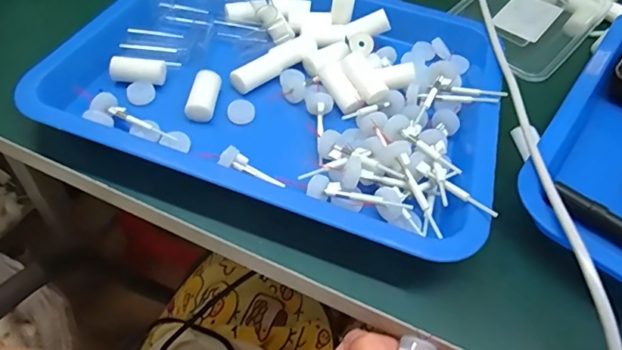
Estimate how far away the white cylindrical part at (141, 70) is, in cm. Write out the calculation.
Endpoints: (108, 67), (166, 74)
True size ≈ 4.7 cm
Size in the image = √((166 − 108)² + (74 − 67)²) = 58 px
Focal length ≈ 460 px
Distance = focal length × true size / size in the image = 460 × 4.7 / 58 = 37.3 cm
